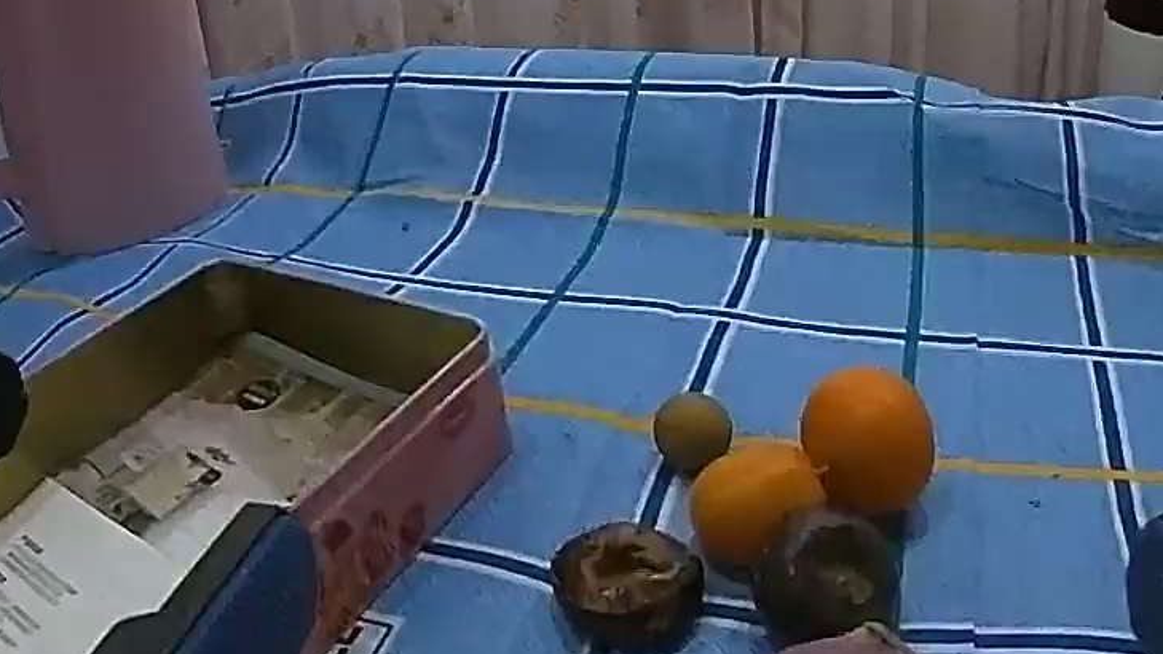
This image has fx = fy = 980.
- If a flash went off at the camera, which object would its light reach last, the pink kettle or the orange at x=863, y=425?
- The pink kettle.
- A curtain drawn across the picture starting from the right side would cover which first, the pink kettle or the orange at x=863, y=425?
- The orange.
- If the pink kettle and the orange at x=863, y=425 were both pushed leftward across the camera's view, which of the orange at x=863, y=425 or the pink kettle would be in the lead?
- The pink kettle.
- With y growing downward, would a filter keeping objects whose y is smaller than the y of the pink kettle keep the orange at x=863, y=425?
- No.
